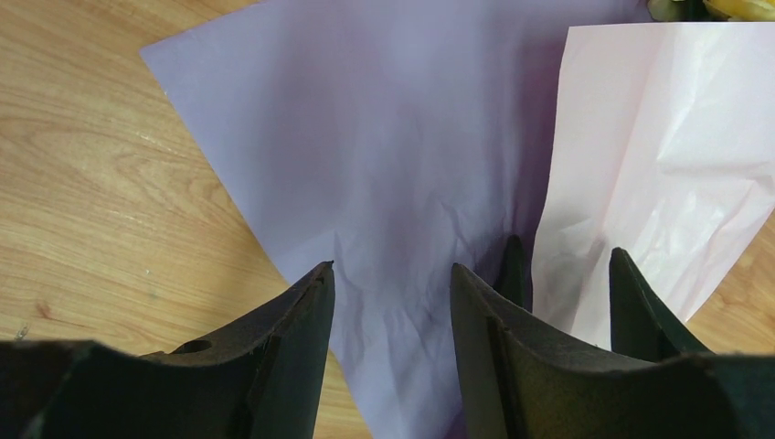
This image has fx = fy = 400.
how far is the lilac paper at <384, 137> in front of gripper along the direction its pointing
9.7cm.
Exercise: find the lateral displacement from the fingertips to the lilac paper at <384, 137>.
Left 0.5cm.
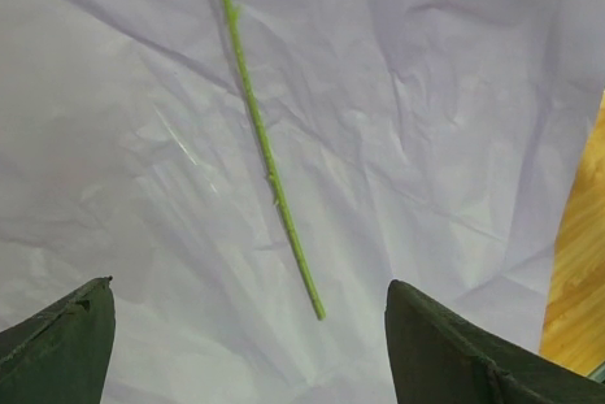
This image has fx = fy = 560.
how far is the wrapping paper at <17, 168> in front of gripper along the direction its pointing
15.4cm.
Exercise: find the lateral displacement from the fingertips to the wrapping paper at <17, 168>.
Left 13.9cm.
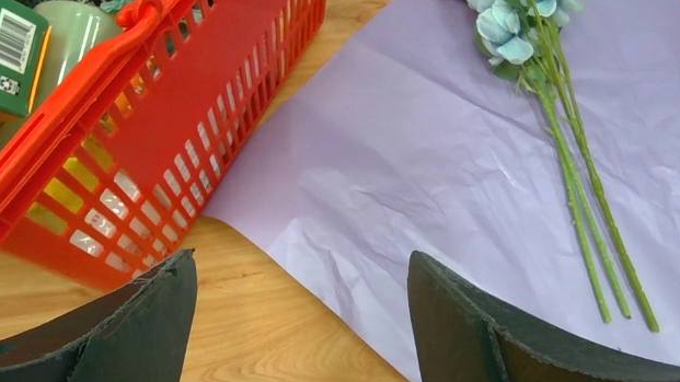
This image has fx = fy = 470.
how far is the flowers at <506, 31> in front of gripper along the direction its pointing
33.8cm.
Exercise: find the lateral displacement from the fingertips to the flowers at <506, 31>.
Right 19.5cm.
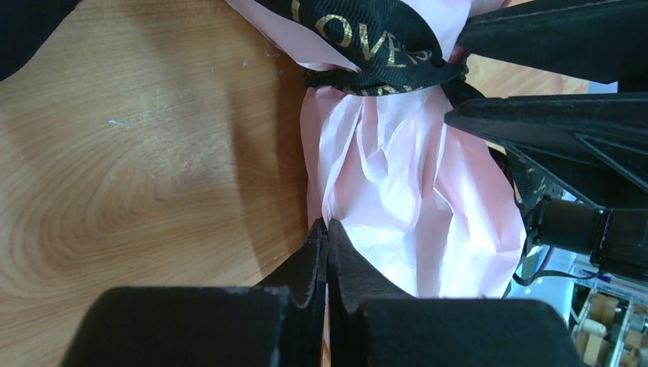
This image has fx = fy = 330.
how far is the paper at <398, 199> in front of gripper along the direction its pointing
0.7cm.
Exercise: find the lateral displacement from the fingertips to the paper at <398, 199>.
Right 3.2cm.
